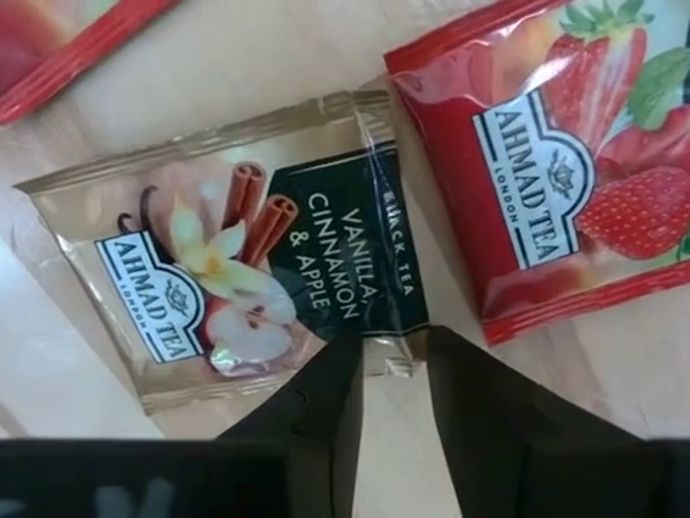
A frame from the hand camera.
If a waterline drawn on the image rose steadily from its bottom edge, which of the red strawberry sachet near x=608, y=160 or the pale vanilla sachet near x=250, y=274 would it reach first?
The pale vanilla sachet
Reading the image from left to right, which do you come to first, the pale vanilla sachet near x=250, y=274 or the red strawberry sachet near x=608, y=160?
The pale vanilla sachet
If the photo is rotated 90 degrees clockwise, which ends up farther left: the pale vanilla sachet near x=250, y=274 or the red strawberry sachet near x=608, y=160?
The pale vanilla sachet
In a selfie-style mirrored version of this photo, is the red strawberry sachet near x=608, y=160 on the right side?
No
